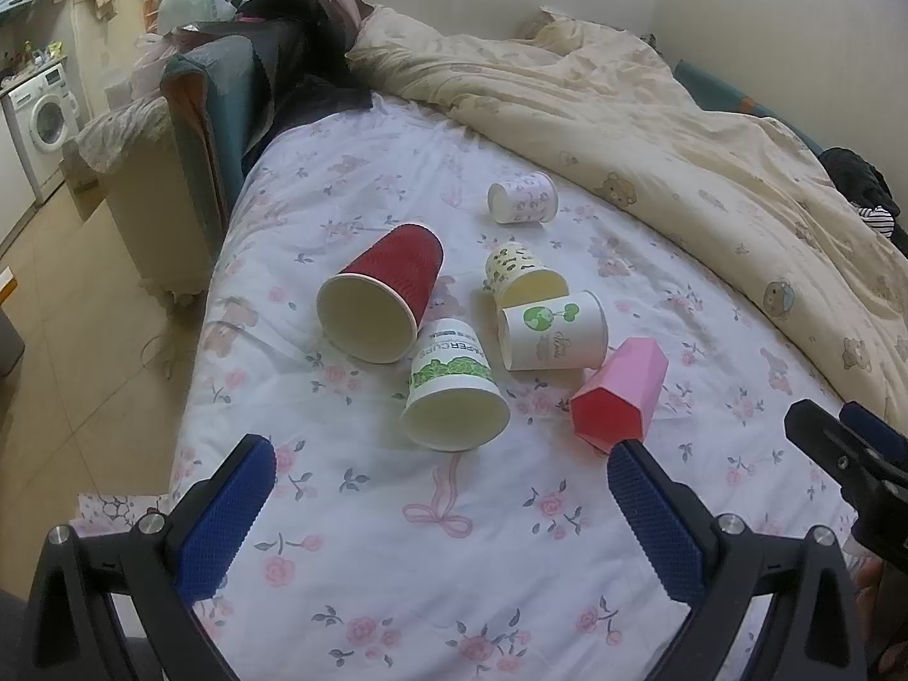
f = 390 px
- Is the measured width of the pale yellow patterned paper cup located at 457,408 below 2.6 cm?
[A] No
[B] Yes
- [A] No
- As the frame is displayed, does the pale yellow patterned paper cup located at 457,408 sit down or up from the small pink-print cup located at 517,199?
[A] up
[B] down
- [B] down
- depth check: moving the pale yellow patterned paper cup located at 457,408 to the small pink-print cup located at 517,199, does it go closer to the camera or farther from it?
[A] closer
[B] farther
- [B] farther
